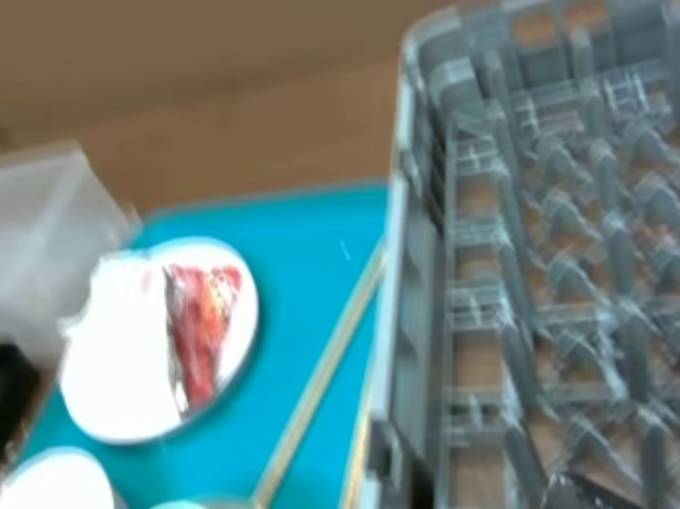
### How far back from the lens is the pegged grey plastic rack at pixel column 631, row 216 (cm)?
43

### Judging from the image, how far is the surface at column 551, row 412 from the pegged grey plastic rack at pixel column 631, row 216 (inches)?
6

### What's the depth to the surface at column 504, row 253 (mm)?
429

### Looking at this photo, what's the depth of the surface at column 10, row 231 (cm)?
73

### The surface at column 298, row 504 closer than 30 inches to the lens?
Yes

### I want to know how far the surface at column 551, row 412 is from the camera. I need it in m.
0.37

